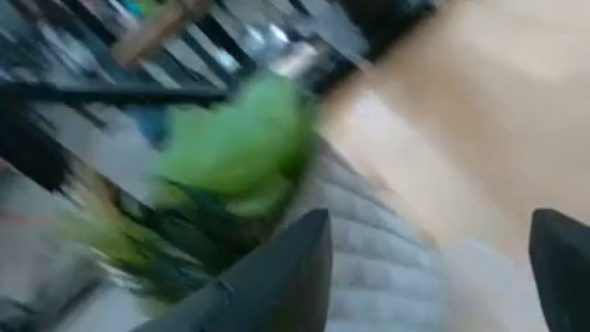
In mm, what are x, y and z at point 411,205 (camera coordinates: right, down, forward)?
(89, 29, 395)

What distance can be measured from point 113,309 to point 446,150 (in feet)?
1.193

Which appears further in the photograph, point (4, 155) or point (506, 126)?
point (4, 155)

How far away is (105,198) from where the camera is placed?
0.859 feet

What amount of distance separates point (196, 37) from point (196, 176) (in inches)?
71.86

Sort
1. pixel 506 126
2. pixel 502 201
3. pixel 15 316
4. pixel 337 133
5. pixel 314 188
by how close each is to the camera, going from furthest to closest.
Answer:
pixel 15 316 → pixel 337 133 → pixel 506 126 → pixel 502 201 → pixel 314 188

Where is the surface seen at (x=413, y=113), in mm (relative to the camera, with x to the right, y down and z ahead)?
(109, -48, 476)

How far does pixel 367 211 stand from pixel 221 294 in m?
0.199

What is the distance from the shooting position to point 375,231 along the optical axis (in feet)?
0.870

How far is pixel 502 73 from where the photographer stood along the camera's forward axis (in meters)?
0.426

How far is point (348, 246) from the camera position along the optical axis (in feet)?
0.817

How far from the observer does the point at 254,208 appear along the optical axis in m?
0.236

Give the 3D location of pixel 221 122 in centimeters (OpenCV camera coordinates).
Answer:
(-3.4, -2.1, 26.3)

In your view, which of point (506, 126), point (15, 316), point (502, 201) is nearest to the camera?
point (502, 201)

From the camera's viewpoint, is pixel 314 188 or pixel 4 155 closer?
pixel 314 188

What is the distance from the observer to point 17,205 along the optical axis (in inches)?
157.82

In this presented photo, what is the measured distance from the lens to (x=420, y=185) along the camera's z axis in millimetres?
403

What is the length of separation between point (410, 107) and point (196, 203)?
299mm

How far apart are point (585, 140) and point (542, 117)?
0.045 m

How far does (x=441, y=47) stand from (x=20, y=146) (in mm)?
425

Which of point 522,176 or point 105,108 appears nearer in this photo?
point 522,176

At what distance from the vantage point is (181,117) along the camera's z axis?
288mm

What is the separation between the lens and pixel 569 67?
0.377 meters
